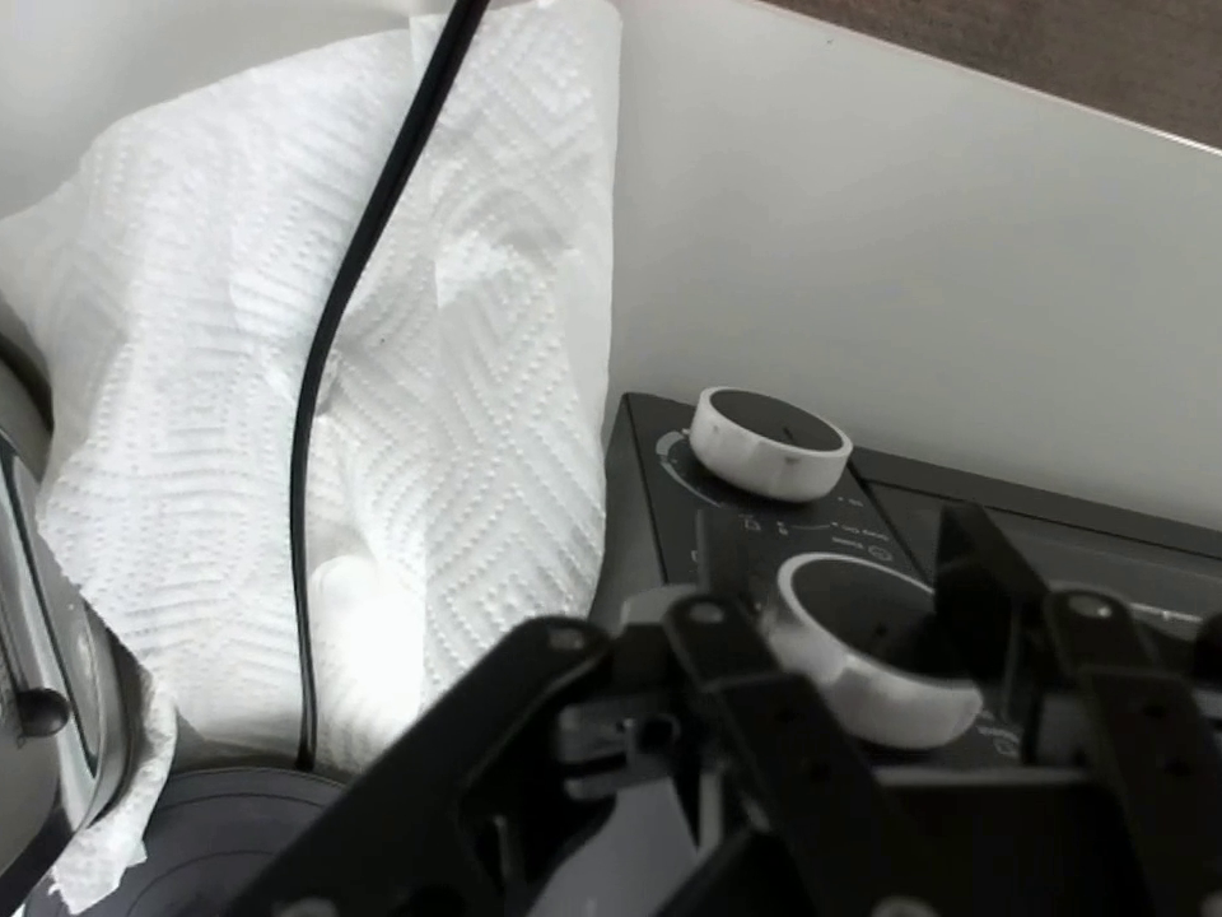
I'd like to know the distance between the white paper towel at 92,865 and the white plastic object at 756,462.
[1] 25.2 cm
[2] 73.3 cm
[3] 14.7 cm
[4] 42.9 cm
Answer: 1
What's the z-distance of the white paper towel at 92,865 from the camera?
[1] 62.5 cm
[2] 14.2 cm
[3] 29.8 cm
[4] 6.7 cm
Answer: 3
